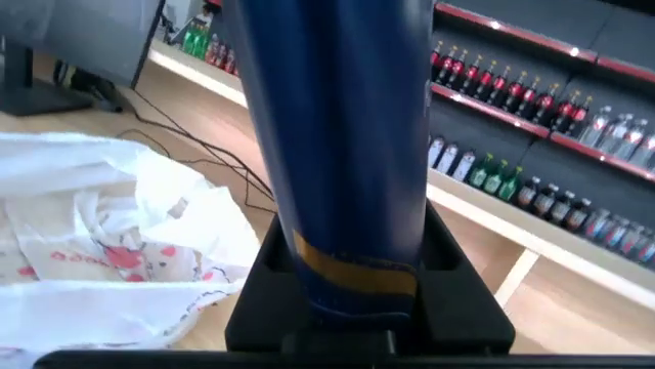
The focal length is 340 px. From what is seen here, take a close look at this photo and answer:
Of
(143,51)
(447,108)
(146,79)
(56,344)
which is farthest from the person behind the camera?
(447,108)

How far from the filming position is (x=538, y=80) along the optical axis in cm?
175.1

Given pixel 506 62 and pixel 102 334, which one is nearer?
pixel 102 334

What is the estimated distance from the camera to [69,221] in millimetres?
376

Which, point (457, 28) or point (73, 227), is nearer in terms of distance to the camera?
point (73, 227)

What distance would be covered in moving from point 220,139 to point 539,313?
2.111ft

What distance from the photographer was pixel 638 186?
5.498 feet

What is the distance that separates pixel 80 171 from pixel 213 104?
1.111 feet

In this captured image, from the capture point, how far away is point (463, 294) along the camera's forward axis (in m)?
0.070

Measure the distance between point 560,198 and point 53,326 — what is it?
216.5 cm

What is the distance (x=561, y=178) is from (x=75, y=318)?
2169mm

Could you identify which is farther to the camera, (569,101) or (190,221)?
(569,101)

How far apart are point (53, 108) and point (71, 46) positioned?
12.3 cm

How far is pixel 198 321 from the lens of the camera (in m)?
0.325

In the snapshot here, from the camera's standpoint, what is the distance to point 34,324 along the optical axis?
213 millimetres

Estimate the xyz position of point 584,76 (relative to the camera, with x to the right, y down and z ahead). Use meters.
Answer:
(1.323, -0.562, 1.700)

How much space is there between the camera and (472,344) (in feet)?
0.204

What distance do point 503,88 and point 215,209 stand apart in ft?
6.108

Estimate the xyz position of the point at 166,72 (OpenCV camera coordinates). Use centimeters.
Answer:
(-34.4, -24.4, 71.4)

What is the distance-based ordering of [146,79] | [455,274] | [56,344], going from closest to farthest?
[455,274] → [56,344] → [146,79]

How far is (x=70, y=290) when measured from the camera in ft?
0.745

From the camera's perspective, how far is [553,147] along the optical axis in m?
1.803

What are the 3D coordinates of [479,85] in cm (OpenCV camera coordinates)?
(81.8, -53.6, 178.0)
